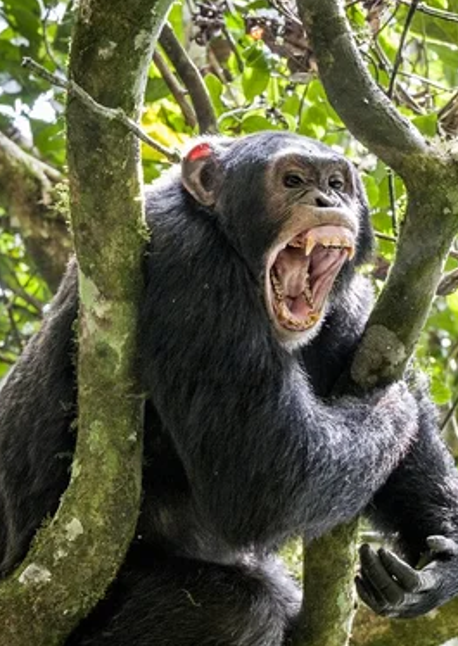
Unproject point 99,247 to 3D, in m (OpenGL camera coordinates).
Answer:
(-0.44, 0.25, -8.70)

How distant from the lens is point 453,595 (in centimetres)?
1079

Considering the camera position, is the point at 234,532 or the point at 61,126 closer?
the point at 234,532

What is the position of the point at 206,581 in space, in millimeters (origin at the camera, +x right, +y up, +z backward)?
(-91, -1042, -10374)

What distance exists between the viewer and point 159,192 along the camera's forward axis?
11.1m

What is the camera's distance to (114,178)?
833 centimetres

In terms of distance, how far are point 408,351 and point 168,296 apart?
0.94 metres

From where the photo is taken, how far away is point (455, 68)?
15922 mm

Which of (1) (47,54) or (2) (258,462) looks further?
(1) (47,54)

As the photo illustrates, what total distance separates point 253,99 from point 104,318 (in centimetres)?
555

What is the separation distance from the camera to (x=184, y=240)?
10.1m

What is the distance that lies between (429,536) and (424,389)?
940mm

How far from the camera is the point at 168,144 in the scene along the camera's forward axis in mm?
14994

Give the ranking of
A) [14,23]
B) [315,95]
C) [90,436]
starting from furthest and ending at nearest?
1. [14,23]
2. [315,95]
3. [90,436]

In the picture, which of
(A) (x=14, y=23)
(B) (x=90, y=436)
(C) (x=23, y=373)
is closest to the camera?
(B) (x=90, y=436)

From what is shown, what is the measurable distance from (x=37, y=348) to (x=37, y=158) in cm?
830

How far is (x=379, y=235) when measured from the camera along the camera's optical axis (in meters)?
12.8

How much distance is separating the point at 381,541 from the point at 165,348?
129 inches

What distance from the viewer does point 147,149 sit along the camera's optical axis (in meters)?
15.0

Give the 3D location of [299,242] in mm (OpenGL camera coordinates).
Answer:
(305, 346, -11115)

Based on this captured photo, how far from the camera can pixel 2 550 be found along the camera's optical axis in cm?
1092

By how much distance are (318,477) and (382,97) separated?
1.58m
